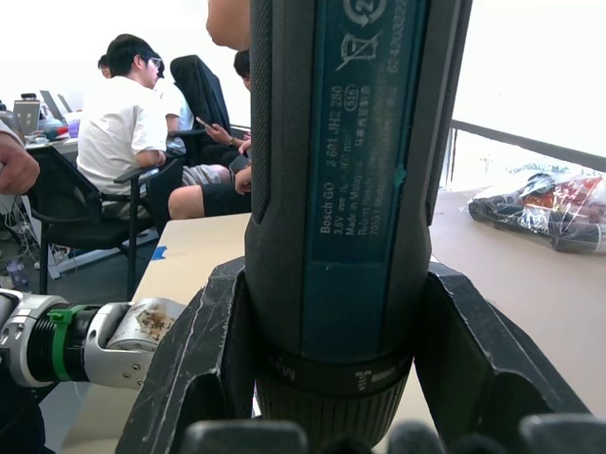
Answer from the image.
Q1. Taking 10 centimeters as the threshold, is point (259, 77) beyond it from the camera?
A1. No

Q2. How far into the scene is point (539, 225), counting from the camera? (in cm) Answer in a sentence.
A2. In camera coordinates, point (539, 225) has a depth of 53.4 centimeters.

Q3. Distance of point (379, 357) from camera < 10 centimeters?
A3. Yes

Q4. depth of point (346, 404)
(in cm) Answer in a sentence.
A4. Point (346, 404) lies at roughly 7.4 centimeters from the camera.

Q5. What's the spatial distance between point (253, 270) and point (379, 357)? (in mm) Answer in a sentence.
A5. The estimated distance from point (379, 357) to point (253, 270) is 29 millimeters.

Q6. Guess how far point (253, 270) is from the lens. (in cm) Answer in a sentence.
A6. Point (253, 270) has a depth from the camera of 7.1 centimeters.

